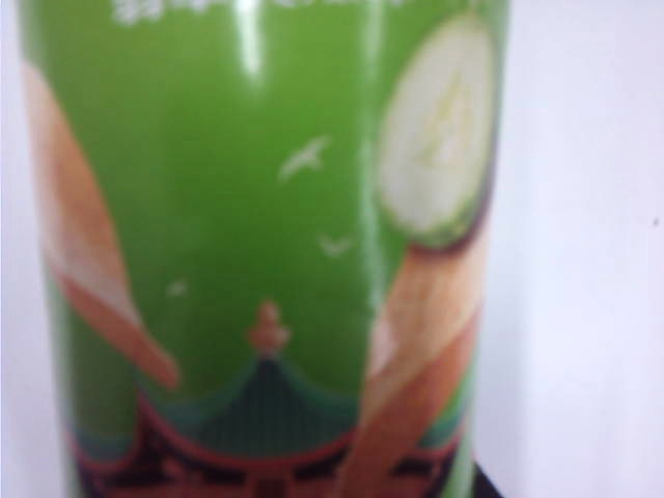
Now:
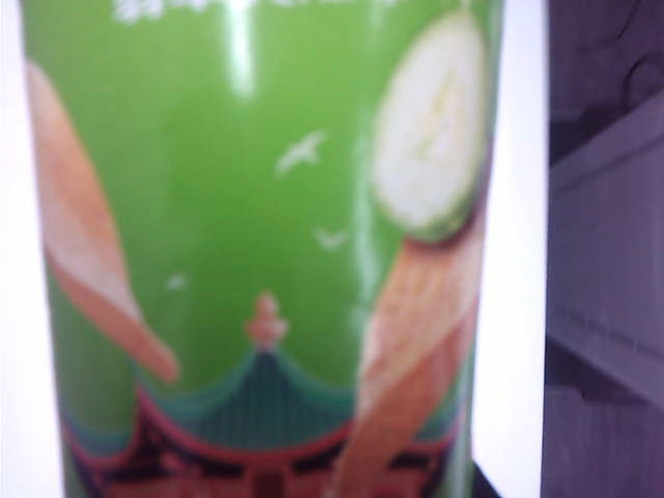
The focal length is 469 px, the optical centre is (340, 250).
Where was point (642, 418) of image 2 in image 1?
out of view
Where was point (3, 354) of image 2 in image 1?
out of view
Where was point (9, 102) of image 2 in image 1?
out of view
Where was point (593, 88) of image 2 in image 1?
out of view
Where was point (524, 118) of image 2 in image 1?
out of view
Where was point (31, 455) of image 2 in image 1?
out of view
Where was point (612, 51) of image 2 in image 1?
out of view
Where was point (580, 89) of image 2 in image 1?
out of view
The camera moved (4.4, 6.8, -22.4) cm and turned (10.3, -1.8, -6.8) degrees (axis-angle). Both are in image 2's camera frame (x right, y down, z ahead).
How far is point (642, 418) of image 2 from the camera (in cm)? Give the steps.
Same point in image 1: out of view, so can't triangulate
Depth ~ 109.1 cm
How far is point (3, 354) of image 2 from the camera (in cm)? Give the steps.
Same point in image 1: out of view, so can't triangulate
Depth ~ 34.4 cm
